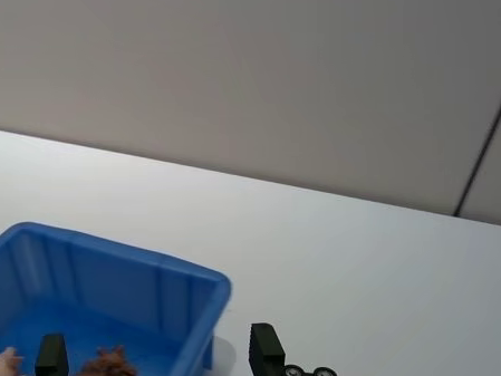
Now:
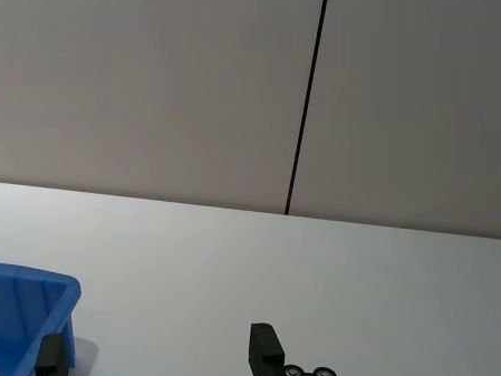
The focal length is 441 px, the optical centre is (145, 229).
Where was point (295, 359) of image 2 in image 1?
out of view
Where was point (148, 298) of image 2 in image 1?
[294, 301]
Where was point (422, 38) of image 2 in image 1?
out of view
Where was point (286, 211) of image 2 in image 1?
[456, 212]
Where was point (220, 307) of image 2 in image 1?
[381, 323]
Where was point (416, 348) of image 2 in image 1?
out of view
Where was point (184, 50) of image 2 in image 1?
[362, 15]
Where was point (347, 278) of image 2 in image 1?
out of view
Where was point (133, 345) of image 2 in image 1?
hidden
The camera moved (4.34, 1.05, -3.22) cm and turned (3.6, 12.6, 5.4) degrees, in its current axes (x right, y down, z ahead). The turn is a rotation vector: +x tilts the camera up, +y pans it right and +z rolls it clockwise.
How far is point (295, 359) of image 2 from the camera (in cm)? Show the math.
In image 1: out of view, so can't triangulate
Estimated depth ≈ 34.4 cm
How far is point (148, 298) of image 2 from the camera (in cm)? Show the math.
In image 1: (294, 301)
Lens distortion: small
Without the rotation = (294, 301) rotated by (-3.6, -12.6, -5.4) degrees = (200, 316)
Parallax in x = 200 - 148 = 52 px
Pixels from centre = 200 - 145 = 55 px
Depth = (focal length * move right - pixels from centre * move ahead) / parallax = (441 * 4.34 - 55 * (-3.22)) / 52 = (1913.94 - (-177.1)) / 52 = 2091.04 / 52 = 40.2 cm
